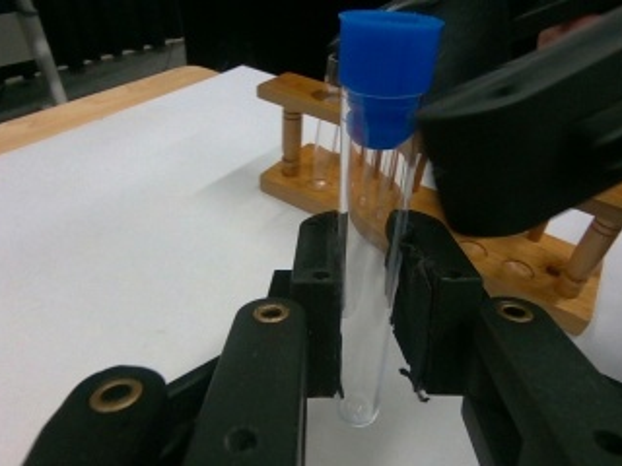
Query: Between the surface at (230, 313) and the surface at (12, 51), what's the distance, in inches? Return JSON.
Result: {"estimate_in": 67.6}
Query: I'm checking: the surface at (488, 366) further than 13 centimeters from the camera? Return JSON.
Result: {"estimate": false}
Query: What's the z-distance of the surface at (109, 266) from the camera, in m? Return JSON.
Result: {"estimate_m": 0.267}
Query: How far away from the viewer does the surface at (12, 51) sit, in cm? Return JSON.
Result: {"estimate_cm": 148.6}
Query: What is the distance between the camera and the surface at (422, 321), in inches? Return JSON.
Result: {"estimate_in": 3.0}
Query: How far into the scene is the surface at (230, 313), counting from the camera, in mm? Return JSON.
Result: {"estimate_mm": 243}
